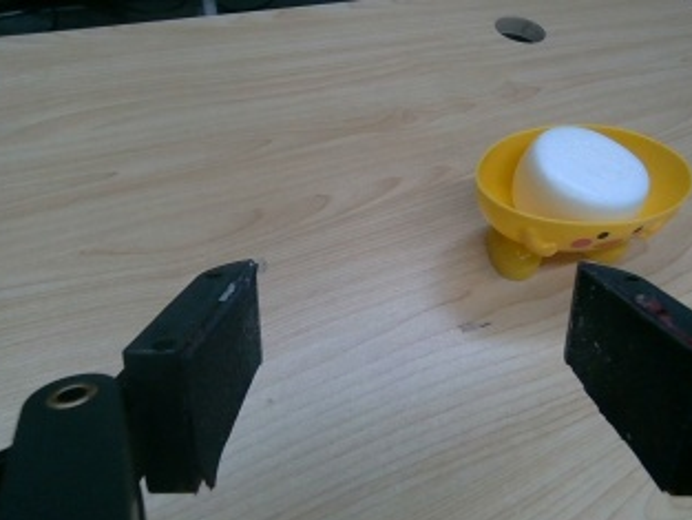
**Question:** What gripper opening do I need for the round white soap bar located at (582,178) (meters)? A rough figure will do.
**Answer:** Around 0.07 m, I'd say.

